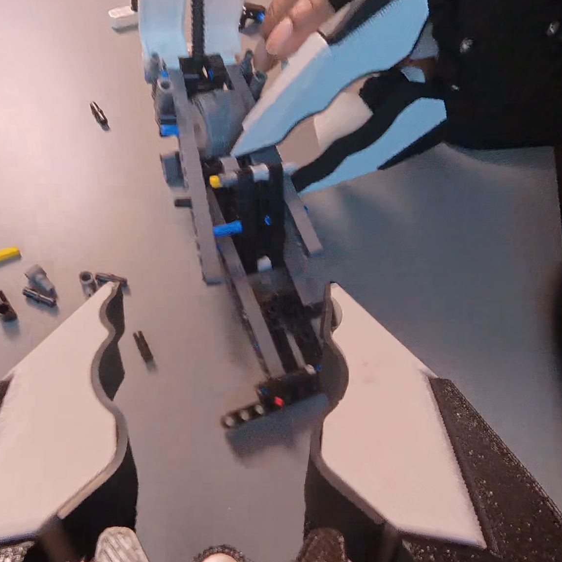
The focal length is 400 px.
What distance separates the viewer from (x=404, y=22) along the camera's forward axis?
187 mm

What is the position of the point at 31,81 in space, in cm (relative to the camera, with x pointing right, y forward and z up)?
(-16.2, 25.2, 12.6)

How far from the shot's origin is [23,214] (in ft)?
0.68

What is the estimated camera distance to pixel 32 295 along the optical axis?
18.3cm

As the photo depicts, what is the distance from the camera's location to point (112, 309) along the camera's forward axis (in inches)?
4.53

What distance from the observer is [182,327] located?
204mm

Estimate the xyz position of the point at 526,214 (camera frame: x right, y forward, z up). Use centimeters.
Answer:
(17.5, 32.3, 4.3)

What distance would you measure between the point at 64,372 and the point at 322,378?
0.227 feet

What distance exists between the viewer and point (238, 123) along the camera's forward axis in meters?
0.21

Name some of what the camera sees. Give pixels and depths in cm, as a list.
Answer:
- lego chassis (239,224): 20.2 cm
- grey worktop (45,70): 26.0 cm

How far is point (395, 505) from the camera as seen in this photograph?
0.06m

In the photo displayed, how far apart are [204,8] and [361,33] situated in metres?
0.07

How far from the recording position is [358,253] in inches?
10.31
